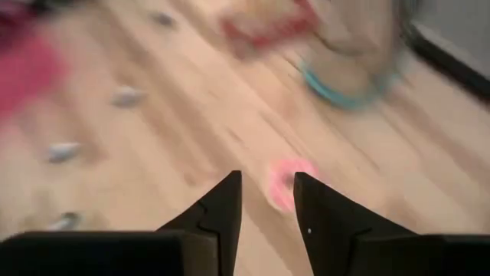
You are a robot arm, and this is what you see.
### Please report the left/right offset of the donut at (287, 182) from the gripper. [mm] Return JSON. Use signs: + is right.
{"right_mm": 49}

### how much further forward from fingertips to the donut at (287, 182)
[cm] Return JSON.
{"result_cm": 22.1}

